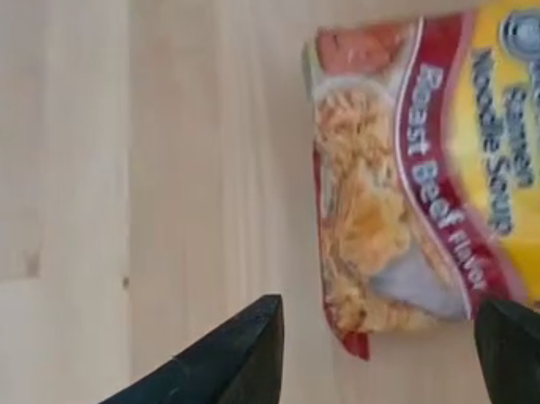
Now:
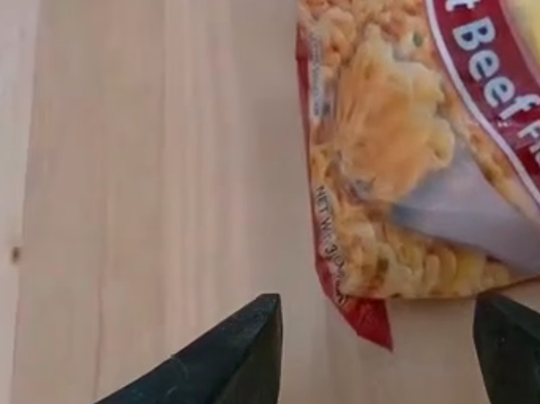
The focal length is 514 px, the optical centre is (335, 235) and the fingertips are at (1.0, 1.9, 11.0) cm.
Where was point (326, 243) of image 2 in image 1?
[330, 294]
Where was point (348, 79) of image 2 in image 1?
[345, 189]
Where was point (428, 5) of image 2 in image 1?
[397, 149]
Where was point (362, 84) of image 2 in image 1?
[354, 195]
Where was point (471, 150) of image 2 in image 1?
[420, 245]
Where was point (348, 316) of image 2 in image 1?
[343, 343]
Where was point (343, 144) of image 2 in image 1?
[340, 234]
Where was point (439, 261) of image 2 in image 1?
[397, 312]
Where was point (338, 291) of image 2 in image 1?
[337, 326]
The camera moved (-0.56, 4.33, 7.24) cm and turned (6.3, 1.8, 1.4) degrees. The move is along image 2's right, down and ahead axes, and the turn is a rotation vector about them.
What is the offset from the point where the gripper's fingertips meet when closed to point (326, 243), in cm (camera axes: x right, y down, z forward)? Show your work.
In image 1: (330, 294)
Lens distortion: small
Without the rotation = (330, 294) rotated by (-6.3, -1.8, -1.4) degrees = (316, 353)
Disparity in y = 353 - 243 = 110 px
Pixels from centre = 353 - 235 = 118 px
Depth = (focal length × move down - pixels from centre × move ahead) / disparity = (514 × 4.33 - 118 × 7.24) / 110 = (2225.62 - 854.32) / 110 = 1371.3 / 110 = 12.5 cm
Right of the camera = (x - centre x) × depth / focal length = (326 - 335) × 12.5 / 514 = -0.2 cm
Down from the camera = (y - centre y) × depth / focal length = (243 - 235) × 12.5 / 514 = 0.2 cm
From the fingertips = (right, down, depth) - fingertips = (-0.2, 0.2, 12.5) - (1.0, 1.9, 11.0) = (-1.2, -1.7, 1.5) cm
Between the fingers? no
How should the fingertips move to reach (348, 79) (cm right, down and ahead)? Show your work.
In image 1: (345, 189)
Lens distortion: small
Without the rotation = (345, 189) rotated by (-6.3, -1.8, -1.4) degrees = (328, 246)
Disparity in y = 246 - 79 = 167 px
Pixels from centre = 246 - 235 = 11 px
Depth = (focal length × move down - pixels from centre × move ahead) / disparity = (514 × 4.33 - 11 × 7.24) / 167 = (2225.62 - 79.64) / 167 = 2145.98 / 167 = 12.9 cm
Right of the camera = (x - centre x) × depth / focal length = (348 - 335) × 12.9 / 514 = 0.3 cm
Down from the camera = (y - centre y) × depth / focal length = (79 - 235) × 12.9 / 514 = -3.9 cm
From the fingertips = (right, down, depth) - fingertips = (0.3, -3.9, 12.9) - (1.0, 1.9, 11.0) = (-0.7, -5.8, 1.9) cm
Between the fingers? no
